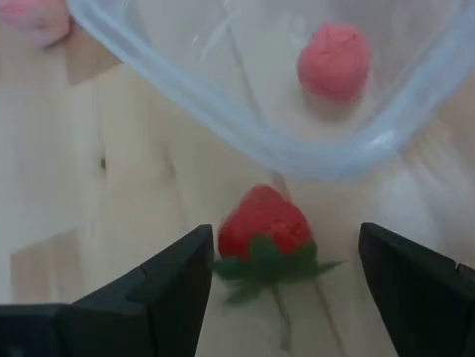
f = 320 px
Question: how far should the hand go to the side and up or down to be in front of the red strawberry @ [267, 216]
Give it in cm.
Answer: 0.7 centimeters left, 0.4 centimeters up

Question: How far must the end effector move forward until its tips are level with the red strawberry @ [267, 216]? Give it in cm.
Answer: roughly 0.6 centimeters

